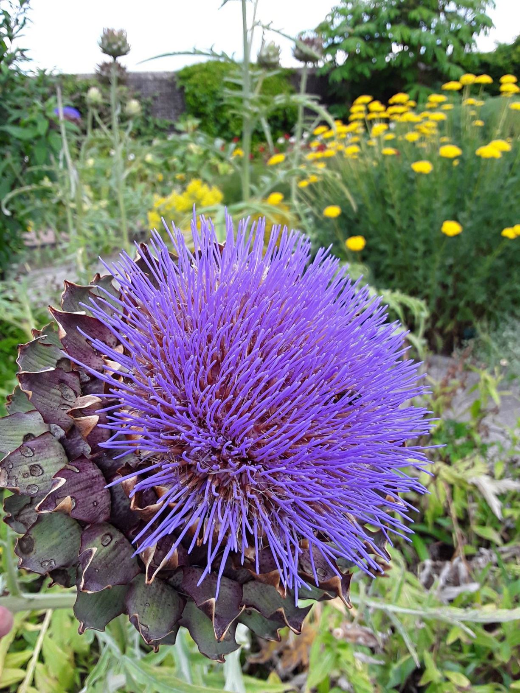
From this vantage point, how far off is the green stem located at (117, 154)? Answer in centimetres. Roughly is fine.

355

